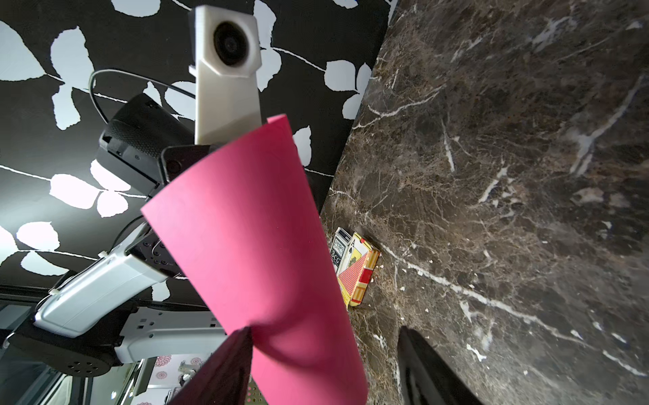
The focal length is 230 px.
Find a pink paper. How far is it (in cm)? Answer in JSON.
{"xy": [233, 218], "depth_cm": 7.9}
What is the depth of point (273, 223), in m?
0.083
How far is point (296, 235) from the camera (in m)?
0.088
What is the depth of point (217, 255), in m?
0.083
